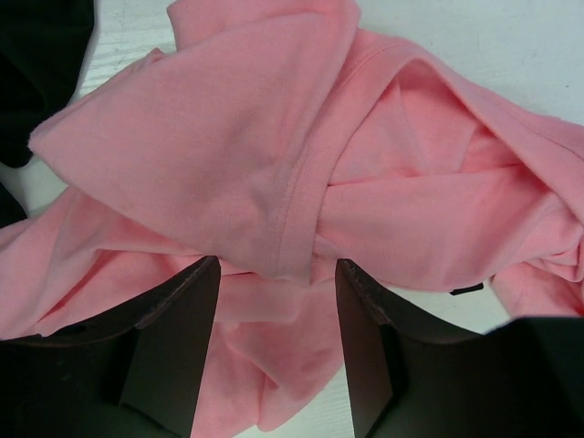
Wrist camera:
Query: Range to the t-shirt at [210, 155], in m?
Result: 0.136 m.
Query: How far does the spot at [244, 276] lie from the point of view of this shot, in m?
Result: 0.187 m.
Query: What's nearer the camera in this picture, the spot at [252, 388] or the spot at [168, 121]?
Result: The spot at [168, 121].
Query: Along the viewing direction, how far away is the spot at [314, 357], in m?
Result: 0.202 m.
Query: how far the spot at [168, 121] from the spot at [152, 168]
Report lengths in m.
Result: 0.019 m.
